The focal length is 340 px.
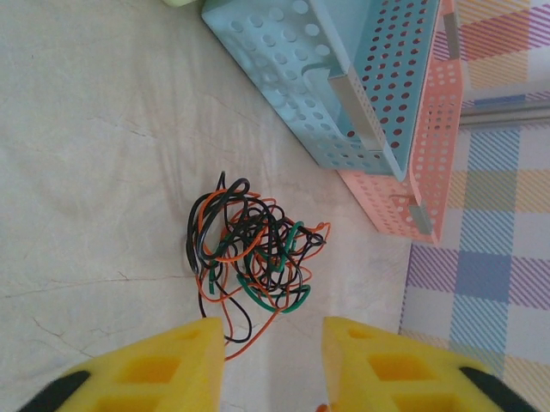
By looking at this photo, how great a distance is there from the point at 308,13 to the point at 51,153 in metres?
0.143

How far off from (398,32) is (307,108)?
21.1cm

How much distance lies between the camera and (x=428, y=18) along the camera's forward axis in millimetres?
367

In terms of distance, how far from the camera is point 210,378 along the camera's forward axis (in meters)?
0.073

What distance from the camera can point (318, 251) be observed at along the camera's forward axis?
12.99 inches

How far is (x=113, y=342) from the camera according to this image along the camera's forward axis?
0.178 m

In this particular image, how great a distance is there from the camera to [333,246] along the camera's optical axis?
0.381m

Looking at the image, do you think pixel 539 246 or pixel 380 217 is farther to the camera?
pixel 539 246

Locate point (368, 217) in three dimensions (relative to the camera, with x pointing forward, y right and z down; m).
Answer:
(0.462, 0.134, 0.014)

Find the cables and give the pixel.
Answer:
(253, 249)

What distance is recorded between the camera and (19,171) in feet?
0.462

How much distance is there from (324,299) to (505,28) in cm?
51.4

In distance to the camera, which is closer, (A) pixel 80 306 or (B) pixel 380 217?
(A) pixel 80 306

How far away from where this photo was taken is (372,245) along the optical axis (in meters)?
0.482

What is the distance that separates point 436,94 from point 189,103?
49.3cm

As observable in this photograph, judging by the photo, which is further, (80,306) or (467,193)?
(467,193)

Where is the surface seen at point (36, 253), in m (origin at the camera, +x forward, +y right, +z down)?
(0.148, -0.103, 0.021)

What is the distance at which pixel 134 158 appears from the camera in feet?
0.599
